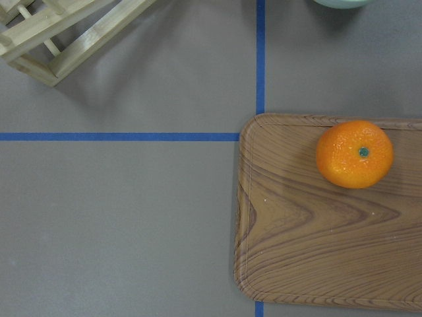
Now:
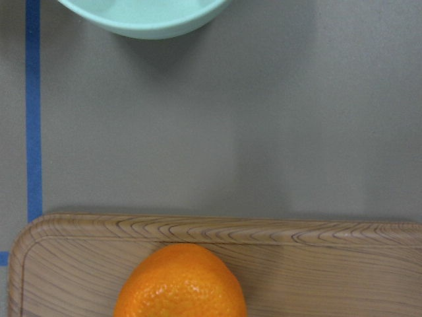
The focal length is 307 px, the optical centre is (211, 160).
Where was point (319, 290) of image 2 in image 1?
out of view
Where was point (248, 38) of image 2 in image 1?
[387, 11]
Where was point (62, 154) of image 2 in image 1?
[277, 77]
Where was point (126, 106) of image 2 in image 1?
[314, 50]
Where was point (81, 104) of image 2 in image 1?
[288, 48]
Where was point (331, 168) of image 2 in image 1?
out of view
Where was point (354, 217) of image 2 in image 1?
out of view
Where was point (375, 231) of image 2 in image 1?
out of view
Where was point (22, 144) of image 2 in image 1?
[253, 71]
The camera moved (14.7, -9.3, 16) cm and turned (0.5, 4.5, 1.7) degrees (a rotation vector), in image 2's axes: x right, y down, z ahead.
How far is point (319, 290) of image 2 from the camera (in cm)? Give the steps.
In image 1: out of view, so can't triangulate
Depth by eye: about 19.7 cm
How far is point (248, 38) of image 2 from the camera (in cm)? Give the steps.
In image 1: (387, 11)
Lens distortion: small
With the camera's turn undone = (387, 11) rotated by (-0.5, -4.5, -1.7) degrees = (351, 16)
Parallax in x = 351 - 248 = 103 px
Pixels from centre = 351 - 211 = 140 px
Depth = (focal length * move right - pixels from centre * move ahead) / parallax = (307 * 14.7 - 140 * 16) / 103 = (4512.9 - 2240) / 103 = 2272.9 / 103 = 22.1 cm
